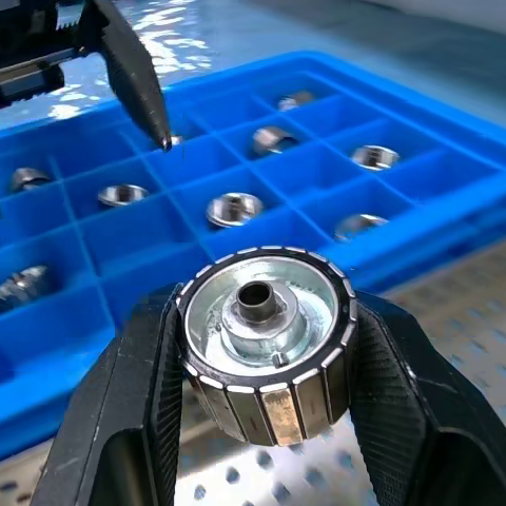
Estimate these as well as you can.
How far should the jaws open to grab the metal roller at pixel (269,313) (cm)?

About 3.3 centimetres

